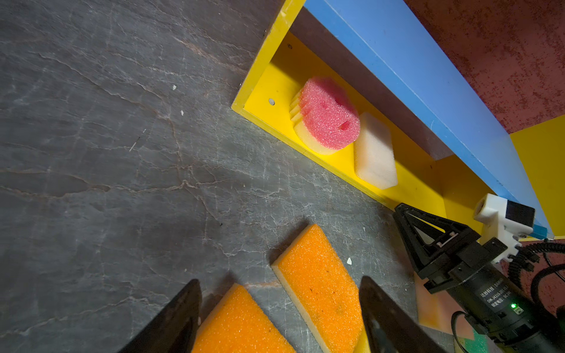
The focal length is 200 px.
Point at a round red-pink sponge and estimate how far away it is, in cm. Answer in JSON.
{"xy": [330, 119], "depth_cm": 25.8}
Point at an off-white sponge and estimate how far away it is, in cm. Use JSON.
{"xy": [375, 167], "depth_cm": 30.2}
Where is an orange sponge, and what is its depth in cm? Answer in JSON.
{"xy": [309, 269], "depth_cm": 20.7}
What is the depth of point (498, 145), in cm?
30.8
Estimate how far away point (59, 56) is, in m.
0.169
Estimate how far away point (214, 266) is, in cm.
18.0
